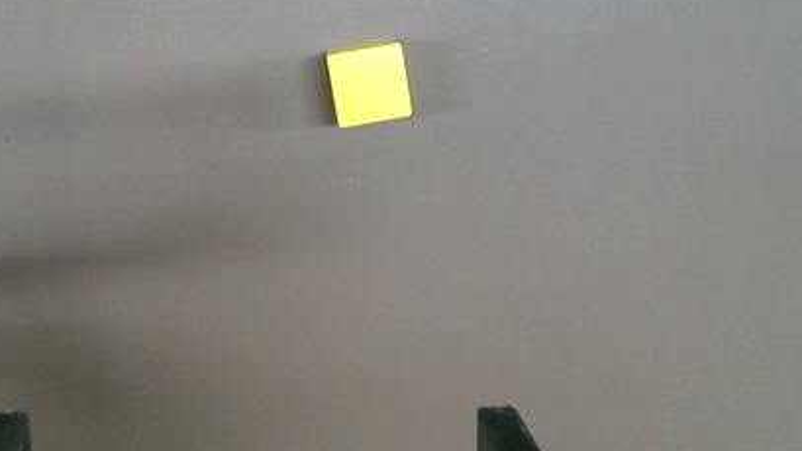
the block at column 367, row 75 camera distance ... 515mm.
the block at column 367, row 75_width ... 52mm.
